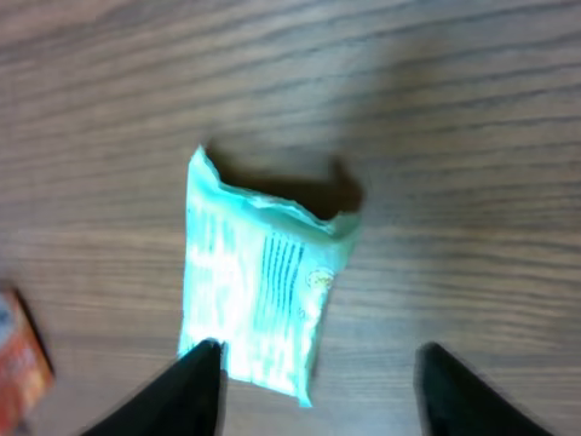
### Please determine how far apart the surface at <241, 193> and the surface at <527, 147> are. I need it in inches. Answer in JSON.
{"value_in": 4.8}

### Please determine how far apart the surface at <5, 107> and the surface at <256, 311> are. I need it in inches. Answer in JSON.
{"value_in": 6.0}

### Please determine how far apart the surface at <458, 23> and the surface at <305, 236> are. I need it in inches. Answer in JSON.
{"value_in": 4.0}

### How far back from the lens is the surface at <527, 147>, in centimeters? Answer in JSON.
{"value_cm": 14.9}

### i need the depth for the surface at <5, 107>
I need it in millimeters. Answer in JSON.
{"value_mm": 196}

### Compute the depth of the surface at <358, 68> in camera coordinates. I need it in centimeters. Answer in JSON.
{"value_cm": 15.2}

